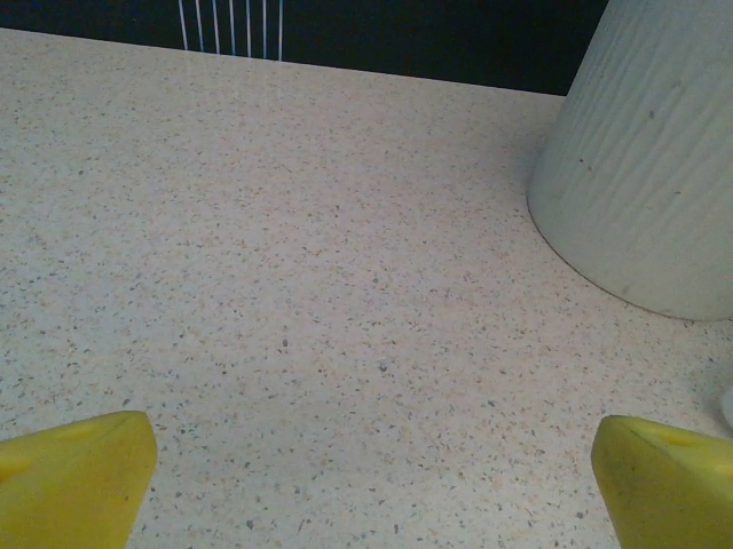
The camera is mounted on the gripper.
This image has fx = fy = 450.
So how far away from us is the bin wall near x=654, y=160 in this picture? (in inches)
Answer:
11.3
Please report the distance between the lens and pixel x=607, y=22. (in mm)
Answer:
305
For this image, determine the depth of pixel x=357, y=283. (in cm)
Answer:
32.9
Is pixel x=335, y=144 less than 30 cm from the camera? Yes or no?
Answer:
No.
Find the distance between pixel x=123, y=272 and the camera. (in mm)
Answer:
302
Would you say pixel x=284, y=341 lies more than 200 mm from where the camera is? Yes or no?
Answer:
Yes.
